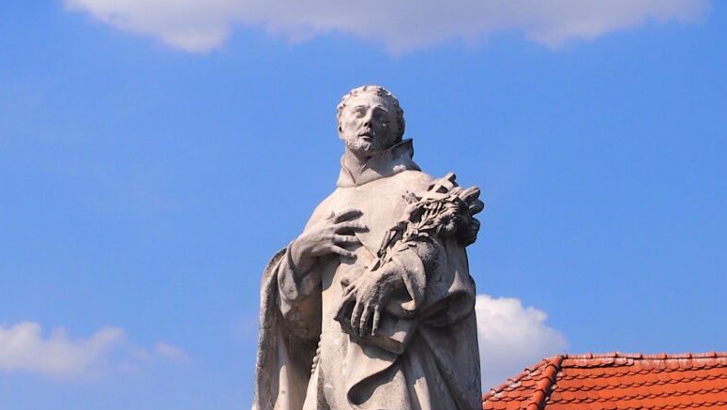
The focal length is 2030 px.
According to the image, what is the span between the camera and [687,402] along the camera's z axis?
28.2 m

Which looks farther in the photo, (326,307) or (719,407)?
(719,407)

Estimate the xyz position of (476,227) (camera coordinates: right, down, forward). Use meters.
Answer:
(0.50, 0.10, 9.01)

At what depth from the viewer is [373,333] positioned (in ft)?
28.7

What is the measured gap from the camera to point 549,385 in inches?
1111

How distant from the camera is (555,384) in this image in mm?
28381

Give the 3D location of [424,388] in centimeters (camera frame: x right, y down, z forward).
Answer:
(26, 80, 877)

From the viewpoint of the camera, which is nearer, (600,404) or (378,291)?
(378,291)

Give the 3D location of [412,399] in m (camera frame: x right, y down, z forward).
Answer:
(0.21, 0.84, 8.76)

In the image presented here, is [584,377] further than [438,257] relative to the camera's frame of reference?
Yes

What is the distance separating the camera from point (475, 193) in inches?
356

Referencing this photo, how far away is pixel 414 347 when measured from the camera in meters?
8.86

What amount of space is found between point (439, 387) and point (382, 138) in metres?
1.25

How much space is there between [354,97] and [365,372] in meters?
1.39

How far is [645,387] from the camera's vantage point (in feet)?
93.5

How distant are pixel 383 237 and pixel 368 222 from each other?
0.16 m

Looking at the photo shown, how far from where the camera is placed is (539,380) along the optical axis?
2847 centimetres

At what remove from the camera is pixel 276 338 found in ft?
30.7

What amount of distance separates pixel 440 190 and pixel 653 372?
20.3 metres

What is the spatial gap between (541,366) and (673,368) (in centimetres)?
187

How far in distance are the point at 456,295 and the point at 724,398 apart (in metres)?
20.0
